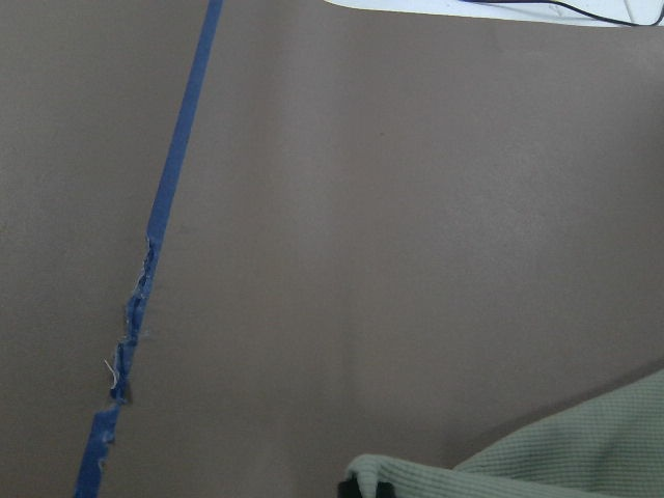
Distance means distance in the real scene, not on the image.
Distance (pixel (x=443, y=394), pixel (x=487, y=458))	3 centimetres
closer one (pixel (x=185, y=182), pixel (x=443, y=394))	Pixel (x=443, y=394)
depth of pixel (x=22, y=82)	30 centimetres
